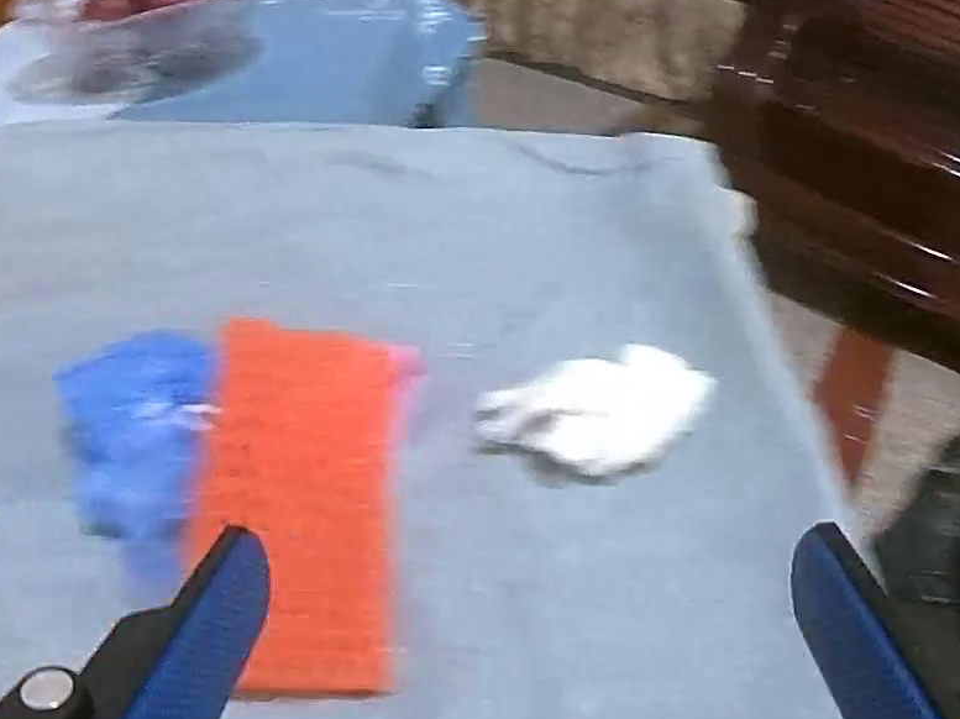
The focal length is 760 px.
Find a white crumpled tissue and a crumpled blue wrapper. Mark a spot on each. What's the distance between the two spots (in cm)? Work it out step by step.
White crumpled tissue: at (596, 415), depth ~ 30.5 cm
Crumpled blue wrapper: at (132, 428), depth ~ 24.4 cm
Offset in the image plane ~ 16.8 cm
Depth offset = 30.5 - 24.4 = 6.1 cm
Distance = sqrt(offset in the image plane**2 + depth offset**2) = sqrt(16.8**2 + 6.1**2) = 17.9 cm
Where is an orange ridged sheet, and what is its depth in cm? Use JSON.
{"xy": [305, 508], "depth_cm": 24.4}
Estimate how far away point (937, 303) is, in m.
1.21
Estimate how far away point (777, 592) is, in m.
0.27
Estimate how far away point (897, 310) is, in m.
1.40
